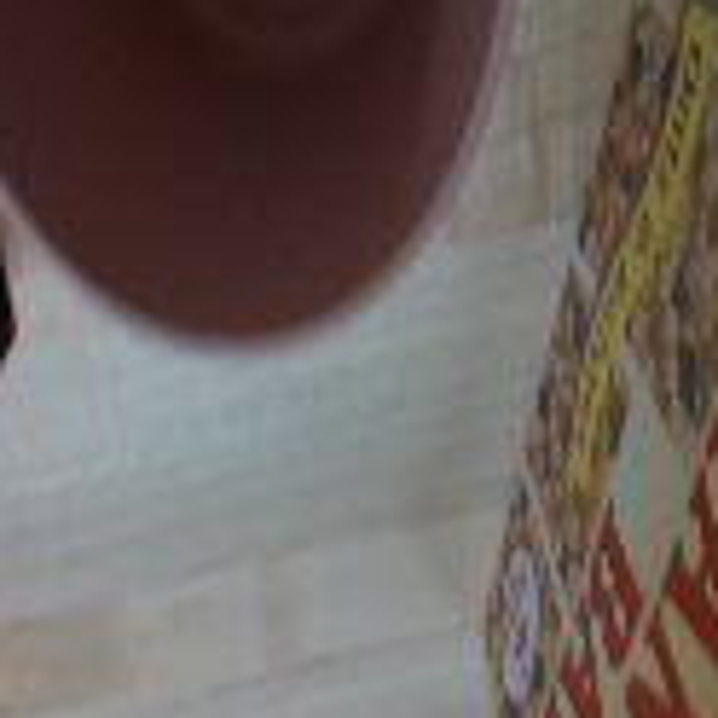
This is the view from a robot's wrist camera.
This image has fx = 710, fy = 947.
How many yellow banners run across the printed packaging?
There is one yellow banner visible on the packaging.
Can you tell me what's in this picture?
A blurry close-up shows a dark reddish-brown, round-rimmed container and part of a printed package with red letters and a yellow stripe, both on a pale wooden surface.
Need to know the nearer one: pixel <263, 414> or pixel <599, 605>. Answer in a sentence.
The nearer one is pixel <599, 605>.
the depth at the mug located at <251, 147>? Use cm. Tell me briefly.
Maybe 15.0 centimetres.
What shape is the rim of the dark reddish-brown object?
Round and curved
